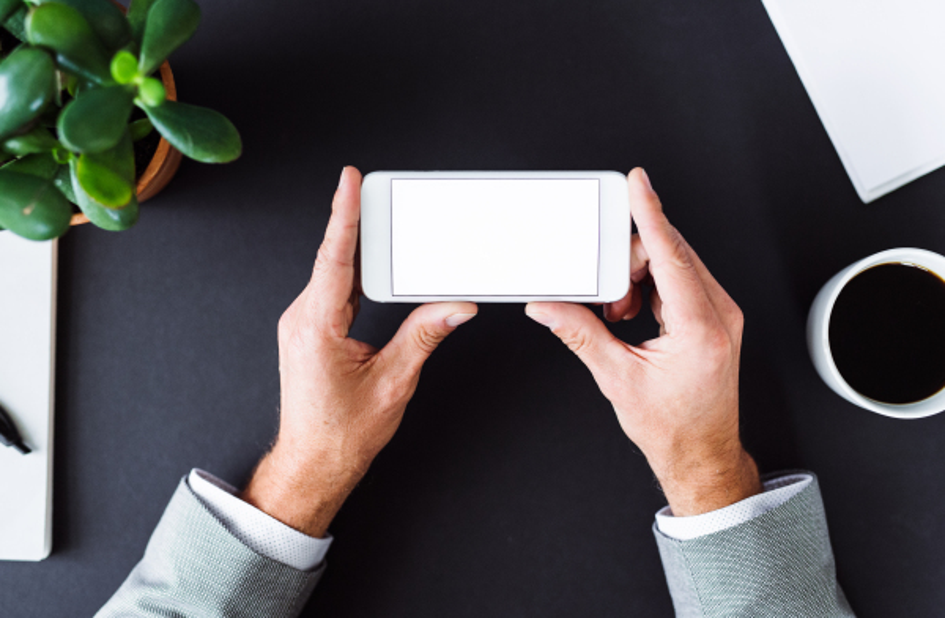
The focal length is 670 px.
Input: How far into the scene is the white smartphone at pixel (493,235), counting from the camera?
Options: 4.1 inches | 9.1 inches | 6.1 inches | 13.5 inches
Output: 13.5 inches
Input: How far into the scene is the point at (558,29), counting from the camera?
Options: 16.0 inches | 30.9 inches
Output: 16.0 inches
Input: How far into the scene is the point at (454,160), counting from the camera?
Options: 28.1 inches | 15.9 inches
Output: 15.9 inches
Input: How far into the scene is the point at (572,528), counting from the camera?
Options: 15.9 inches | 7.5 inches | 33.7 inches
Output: 15.9 inches
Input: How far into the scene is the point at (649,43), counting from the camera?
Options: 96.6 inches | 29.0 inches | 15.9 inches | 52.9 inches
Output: 15.9 inches
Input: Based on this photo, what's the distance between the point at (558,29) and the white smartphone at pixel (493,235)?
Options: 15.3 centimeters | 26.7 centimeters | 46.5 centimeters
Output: 15.3 centimeters
